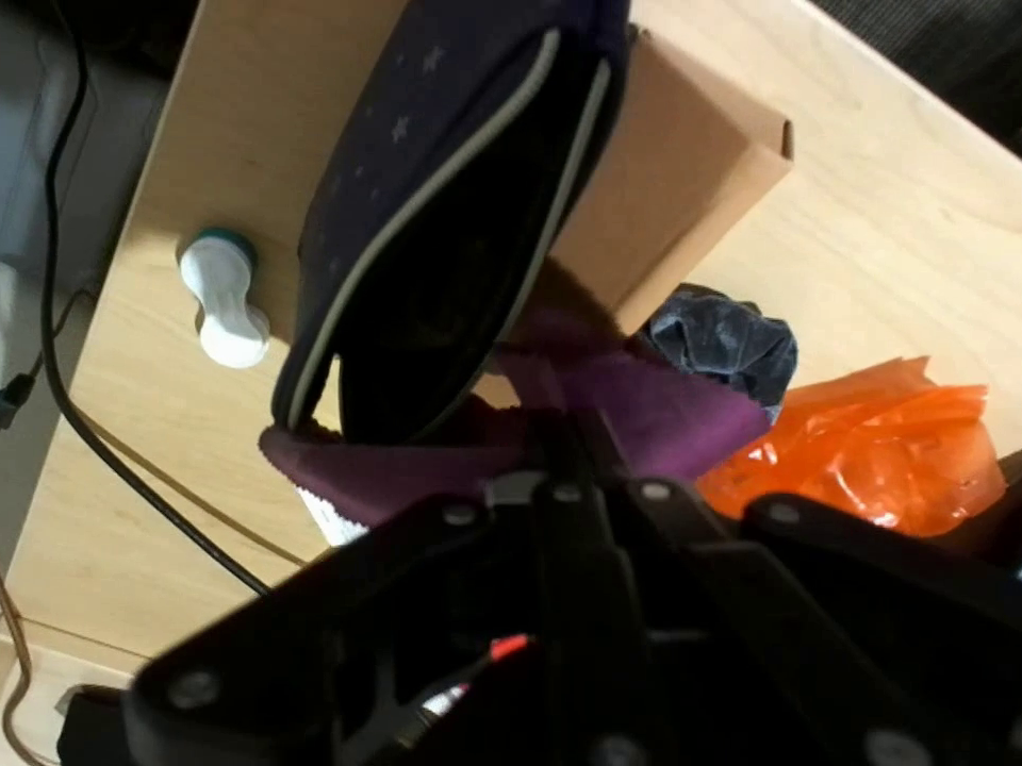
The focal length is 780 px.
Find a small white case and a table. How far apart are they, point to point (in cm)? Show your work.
Small white case: pixel (226, 298), depth ~ 33.6 cm
Table: pixel (916, 235), depth ~ 31.1 cm
Offset across the image ~ 28.2 cm
Depth offset = 33.6 - 31.1 = 2.5 cm
Straight-line distance = sqrt(offset across the image**2 + depth offset**2) = sqrt(28.2**2 + 2.5**2) = 28.3 cm
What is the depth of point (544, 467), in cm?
14.4
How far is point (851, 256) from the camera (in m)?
0.320
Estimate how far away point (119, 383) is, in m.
0.393
